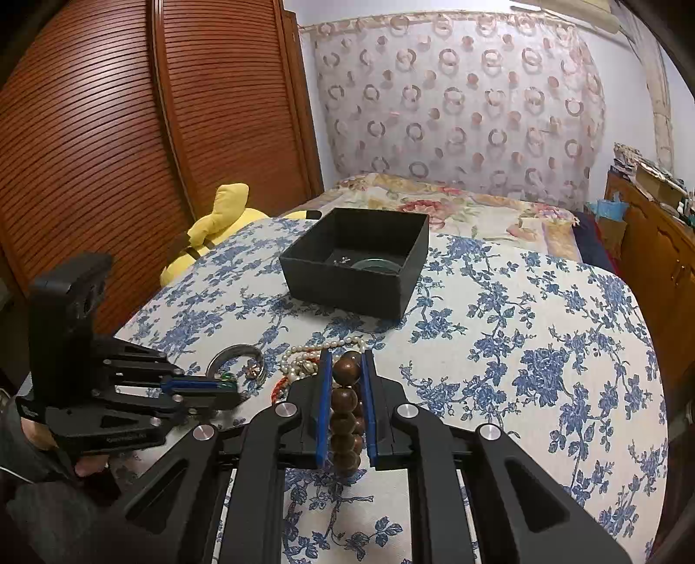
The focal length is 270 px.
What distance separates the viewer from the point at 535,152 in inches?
54.44

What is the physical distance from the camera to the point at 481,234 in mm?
924

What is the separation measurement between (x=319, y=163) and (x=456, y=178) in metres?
1.171

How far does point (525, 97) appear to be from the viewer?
1170mm

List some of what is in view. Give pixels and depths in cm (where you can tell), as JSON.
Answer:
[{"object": "ring-patterned curtain", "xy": [456, 109]}, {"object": "bed", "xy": [463, 212], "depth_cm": 108.4}]

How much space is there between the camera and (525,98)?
1170 millimetres

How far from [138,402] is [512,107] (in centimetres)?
222.7

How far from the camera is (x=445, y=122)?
5.256ft

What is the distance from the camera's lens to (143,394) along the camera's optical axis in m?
0.213

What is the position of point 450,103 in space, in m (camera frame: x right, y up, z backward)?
(0.765, 1.386, -1.487)

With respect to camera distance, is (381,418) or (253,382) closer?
(381,418)

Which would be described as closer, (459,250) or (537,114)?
(459,250)

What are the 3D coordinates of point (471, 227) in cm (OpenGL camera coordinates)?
(50.2, 26.2, -97.3)

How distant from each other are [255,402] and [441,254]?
0.276 m

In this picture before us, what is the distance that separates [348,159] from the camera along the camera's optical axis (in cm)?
216.0

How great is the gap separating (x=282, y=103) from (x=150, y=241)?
904 millimetres

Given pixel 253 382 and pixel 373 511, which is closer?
pixel 373 511

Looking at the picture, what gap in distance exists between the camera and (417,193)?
1.300m
